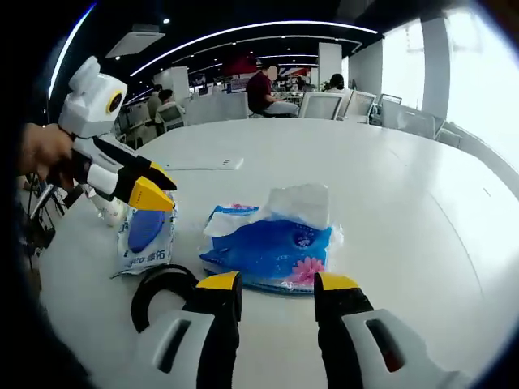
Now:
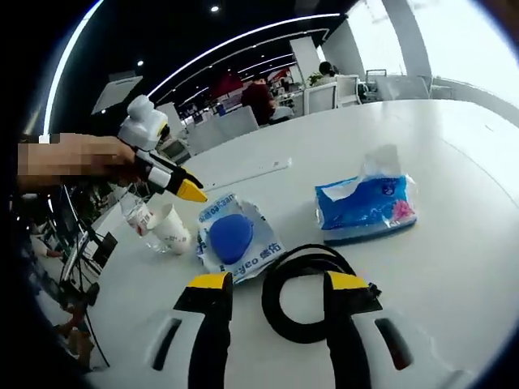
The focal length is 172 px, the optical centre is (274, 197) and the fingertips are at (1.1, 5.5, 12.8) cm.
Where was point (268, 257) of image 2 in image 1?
[151, 261]
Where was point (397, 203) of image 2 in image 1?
[307, 261]
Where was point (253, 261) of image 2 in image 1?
[140, 259]
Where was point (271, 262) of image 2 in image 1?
[151, 267]
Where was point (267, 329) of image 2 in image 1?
[130, 323]
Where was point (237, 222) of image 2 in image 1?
[154, 215]
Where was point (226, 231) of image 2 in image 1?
[143, 220]
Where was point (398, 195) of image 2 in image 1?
[315, 251]
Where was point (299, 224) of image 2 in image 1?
[193, 240]
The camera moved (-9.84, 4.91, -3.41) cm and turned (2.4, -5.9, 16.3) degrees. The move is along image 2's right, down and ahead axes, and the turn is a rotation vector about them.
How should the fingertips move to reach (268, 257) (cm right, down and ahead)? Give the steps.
Same point in image 1: (151, 261)
Lens distortion: too large to triangulate
Estimated depth ~ 20.7 cm
Right of the camera ~ -0.9 cm
Down from the camera ~ 7.6 cm
Offset = (right, down, depth) - fingertips = (-0.9, 7.6, 20.7) - (1.1, 5.5, 12.8) = (-2.0, 2.1, 7.9) cm
Is that point where the fingertips would close? no
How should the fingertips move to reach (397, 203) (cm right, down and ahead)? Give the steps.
Same point in image 1: (307, 261)
Lens distortion: significant, but it mostly cancels in the depth
Without the rotation = (307, 261) rotated by (-2.4, 5.9, -16.3) degrees = (345, 256)
Disparity in y = 256 - 203 = 53 px
Pixels from centre = 256 - 197 = 59 px
Depth = (focal length * move down - pixels from centre * move ahead) / disparity = (172 * 4.91 - 59 * (-3.41)) / 53 = (844.52 - (-201.19)) / 53 = 1045.71 / 53 = 19.7 cm
Right of the camera ~ 17.3 cm
Down from the camera ~ 0.8 cm
Offset = (right, down, depth) - fingertips = (17.3, 0.8, 19.7) - (1.1, 5.5, 12.8) = (16.2, -4.7, 6.9) cm
Is that point where the fingertips would close? no
